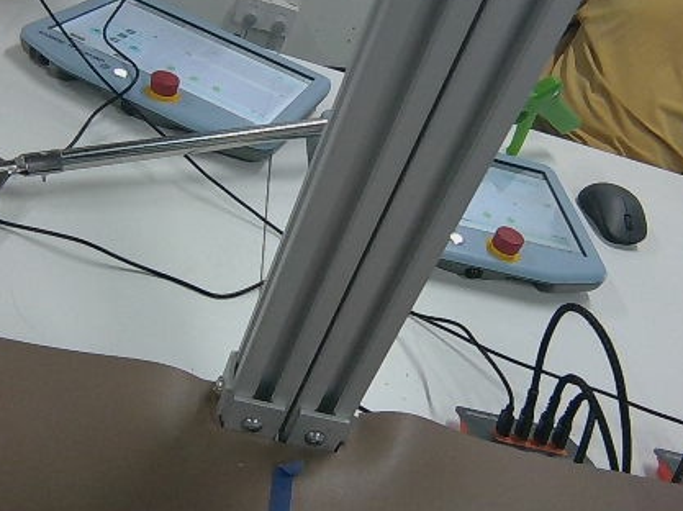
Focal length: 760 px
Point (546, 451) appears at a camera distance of 55.3 cm.
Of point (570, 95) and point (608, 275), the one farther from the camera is point (570, 95).
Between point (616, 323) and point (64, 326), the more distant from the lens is point (616, 323).
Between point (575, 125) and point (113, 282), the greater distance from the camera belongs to point (575, 125).
